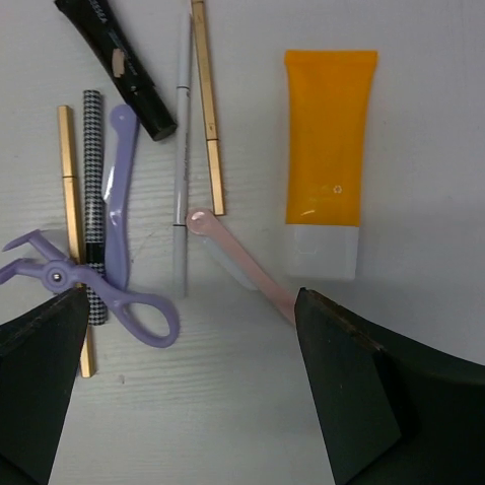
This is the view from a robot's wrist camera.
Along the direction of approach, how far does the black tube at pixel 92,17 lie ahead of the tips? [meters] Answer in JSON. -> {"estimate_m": 0.141}
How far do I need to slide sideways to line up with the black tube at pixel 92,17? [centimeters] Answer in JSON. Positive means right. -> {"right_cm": -5.1}
